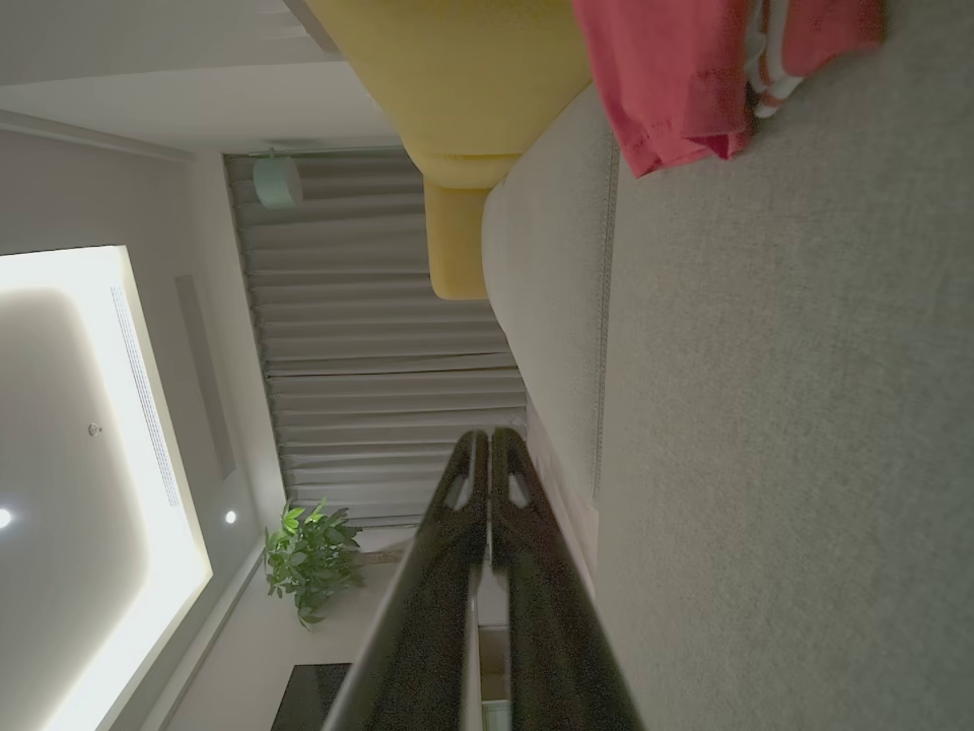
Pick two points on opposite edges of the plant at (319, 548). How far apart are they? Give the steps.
Actual size ~ 70.9 cm
Edge pixels: (270, 592), (348, 524)
Size in the image = sqrt((348 - 270)**2 + (592 - 524)**2) = 103 px
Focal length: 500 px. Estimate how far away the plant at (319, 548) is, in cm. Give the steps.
Distance = focal length * actual size / size in the image = 500 * 70.9 / 103 = 344.2 cm
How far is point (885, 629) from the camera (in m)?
0.135
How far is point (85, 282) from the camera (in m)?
2.608
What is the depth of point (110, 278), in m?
2.742
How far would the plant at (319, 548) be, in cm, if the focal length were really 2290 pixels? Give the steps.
Distance = focal length * actual size / size in the image = 2290 * 70.9 / 103 = 1576.3 cm
